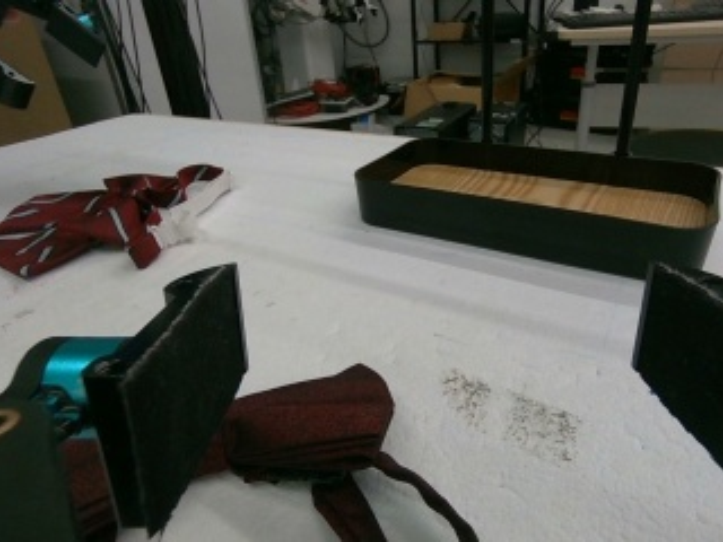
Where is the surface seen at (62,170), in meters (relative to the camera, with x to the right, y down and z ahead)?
(-0.287, -0.097, 0.486)

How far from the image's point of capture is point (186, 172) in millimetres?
391

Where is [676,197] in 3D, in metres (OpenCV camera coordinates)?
(0.189, -0.044, 0.282)

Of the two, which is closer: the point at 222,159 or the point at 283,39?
the point at 222,159

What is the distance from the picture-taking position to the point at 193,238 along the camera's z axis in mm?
320

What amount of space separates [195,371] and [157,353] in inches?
0.52

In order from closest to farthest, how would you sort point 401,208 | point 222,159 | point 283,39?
point 401,208
point 222,159
point 283,39

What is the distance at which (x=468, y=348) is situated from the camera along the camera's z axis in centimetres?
20.0

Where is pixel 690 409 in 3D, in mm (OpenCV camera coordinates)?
(57, 24, 81)

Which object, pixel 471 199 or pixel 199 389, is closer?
pixel 199 389

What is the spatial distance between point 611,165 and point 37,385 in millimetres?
321

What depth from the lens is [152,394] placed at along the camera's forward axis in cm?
6.6

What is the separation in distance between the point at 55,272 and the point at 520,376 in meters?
0.27

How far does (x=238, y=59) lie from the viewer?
242.2cm

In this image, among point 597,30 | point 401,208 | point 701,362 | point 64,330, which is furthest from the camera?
point 597,30

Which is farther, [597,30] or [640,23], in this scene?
[597,30]

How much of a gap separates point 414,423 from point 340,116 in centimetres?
284.9

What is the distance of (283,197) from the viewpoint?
1.214 feet

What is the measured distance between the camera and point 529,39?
2705mm

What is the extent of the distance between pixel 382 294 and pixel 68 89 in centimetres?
249.5

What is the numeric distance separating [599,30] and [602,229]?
122.7 centimetres

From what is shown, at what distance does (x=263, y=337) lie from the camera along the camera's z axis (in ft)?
0.72

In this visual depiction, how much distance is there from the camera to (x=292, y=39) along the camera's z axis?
9.757 feet
